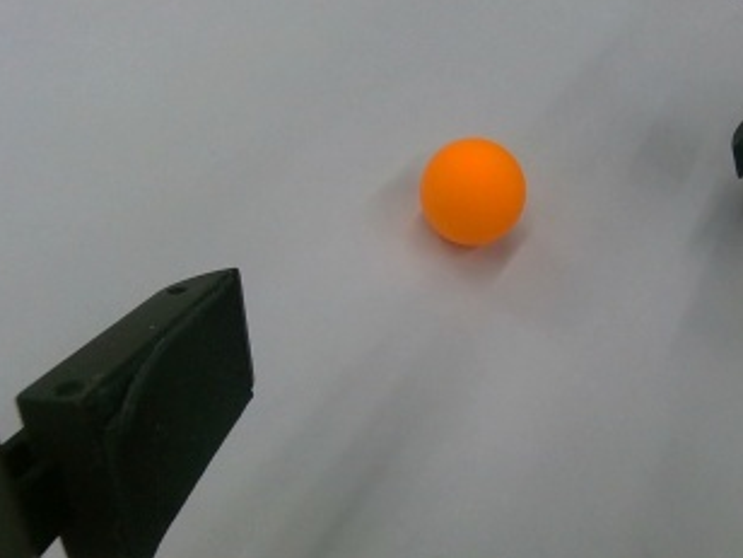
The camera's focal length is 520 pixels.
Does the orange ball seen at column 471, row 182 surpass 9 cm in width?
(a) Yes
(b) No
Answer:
b
